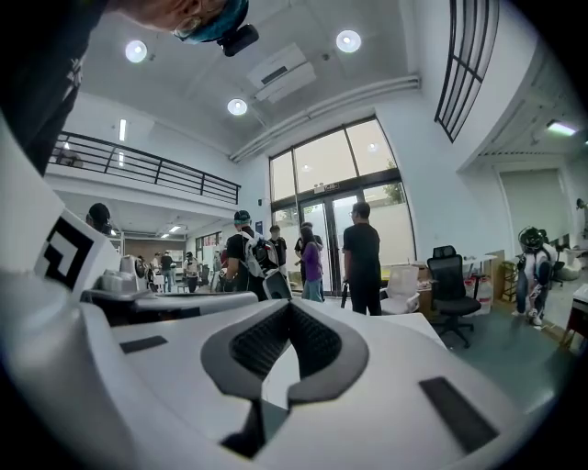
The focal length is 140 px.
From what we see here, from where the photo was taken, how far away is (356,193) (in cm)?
297.4

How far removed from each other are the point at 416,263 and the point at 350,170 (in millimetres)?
2491

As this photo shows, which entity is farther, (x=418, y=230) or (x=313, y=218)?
(x=313, y=218)

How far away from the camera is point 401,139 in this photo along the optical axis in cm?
221.2

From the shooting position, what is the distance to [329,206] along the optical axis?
331.5cm

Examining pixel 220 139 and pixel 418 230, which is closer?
pixel 418 230

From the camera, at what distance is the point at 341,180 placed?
319.5cm

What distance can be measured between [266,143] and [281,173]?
105.9cm

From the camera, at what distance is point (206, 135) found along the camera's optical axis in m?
3.53

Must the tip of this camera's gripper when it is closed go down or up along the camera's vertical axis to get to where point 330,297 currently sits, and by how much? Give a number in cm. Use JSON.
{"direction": "down", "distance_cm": 154.1}

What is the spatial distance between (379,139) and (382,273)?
3.14 metres

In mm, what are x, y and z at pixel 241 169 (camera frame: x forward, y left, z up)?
(4846, 1928, 2349)

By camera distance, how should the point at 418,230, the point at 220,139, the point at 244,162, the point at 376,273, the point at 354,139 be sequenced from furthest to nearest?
1. the point at 244,162
2. the point at 220,139
3. the point at 354,139
4. the point at 418,230
5. the point at 376,273

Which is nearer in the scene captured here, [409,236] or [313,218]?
[409,236]

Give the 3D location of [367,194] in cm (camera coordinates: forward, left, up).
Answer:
(286.3, -170.8, 83.7)

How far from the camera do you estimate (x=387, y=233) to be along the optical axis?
8.420ft

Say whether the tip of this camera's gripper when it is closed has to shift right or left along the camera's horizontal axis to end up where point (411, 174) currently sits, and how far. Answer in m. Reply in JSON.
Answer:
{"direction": "right", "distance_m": 2.373}

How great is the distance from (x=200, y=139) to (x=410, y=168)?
5.61 metres

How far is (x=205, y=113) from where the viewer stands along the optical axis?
3191mm

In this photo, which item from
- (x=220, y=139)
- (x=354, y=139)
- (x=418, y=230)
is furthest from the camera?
(x=220, y=139)

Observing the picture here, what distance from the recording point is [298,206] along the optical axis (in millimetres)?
3717

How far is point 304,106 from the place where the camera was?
10.432 feet

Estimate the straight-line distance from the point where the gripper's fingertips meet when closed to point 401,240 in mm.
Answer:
3212

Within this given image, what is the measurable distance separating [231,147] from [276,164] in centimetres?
182.8

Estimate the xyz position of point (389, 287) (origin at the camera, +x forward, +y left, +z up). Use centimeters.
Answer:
(167.5, -140.4, -82.3)

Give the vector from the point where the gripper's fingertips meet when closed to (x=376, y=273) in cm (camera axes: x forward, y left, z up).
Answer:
(119.2, -90.0, -39.4)

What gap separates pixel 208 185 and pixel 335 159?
3706mm
